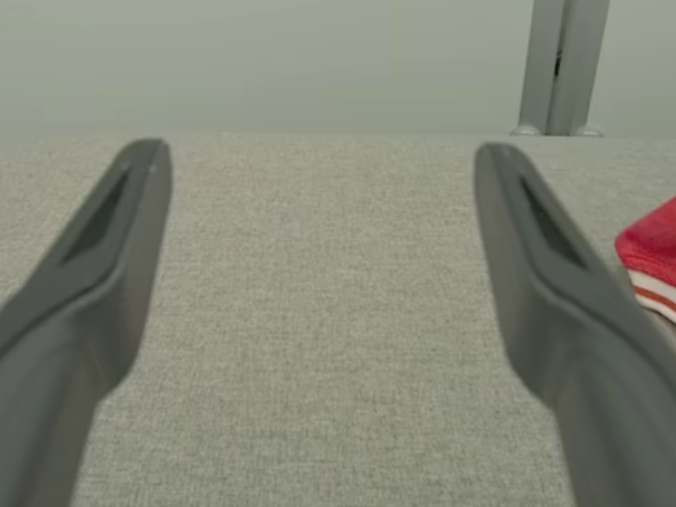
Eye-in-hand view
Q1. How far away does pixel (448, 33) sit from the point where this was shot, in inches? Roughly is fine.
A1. Approximately 31 in.

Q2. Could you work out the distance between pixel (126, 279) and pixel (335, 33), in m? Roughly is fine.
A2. Roughly 0.74 m in a straight line.

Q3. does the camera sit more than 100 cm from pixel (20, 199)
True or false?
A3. False.

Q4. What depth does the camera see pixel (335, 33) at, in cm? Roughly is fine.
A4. The camera is 78 cm from pixel (335, 33).

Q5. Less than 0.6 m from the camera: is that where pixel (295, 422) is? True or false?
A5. True.

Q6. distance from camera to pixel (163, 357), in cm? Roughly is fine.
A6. The camera is 33 cm from pixel (163, 357).

